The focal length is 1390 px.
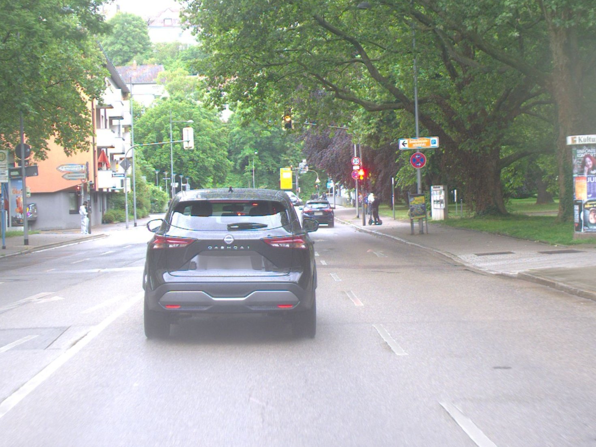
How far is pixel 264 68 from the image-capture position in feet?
208

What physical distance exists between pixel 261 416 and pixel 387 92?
62.1 m

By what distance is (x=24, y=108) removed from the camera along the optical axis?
169ft

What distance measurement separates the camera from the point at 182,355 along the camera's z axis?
44.4 ft

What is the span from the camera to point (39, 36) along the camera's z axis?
43.7 meters

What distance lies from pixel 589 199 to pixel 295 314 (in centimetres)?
2465

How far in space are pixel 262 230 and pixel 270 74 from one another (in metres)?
51.3

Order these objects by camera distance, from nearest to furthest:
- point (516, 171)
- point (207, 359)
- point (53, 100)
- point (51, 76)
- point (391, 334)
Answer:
point (207, 359)
point (391, 334)
point (51, 76)
point (53, 100)
point (516, 171)

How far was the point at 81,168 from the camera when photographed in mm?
74357

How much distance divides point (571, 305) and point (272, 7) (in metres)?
32.2

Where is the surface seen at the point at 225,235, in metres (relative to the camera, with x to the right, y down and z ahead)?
(-0.72, 0.12, 13.68)

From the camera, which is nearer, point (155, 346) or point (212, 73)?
point (155, 346)

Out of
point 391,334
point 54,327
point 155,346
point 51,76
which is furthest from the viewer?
point 51,76

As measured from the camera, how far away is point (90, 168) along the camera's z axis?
74394mm

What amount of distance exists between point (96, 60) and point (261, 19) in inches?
423

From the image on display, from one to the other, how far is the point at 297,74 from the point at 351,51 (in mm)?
2725

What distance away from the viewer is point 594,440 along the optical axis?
28.9ft

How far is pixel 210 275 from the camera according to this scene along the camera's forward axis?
13.6m

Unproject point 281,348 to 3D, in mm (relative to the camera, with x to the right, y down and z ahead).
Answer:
(-164, 1251, 13973)

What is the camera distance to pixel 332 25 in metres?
60.2

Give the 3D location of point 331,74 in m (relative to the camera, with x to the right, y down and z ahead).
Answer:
(1.58, -6.86, 64.32)

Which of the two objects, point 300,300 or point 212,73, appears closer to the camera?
point 300,300

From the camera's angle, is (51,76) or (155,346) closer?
(155,346)
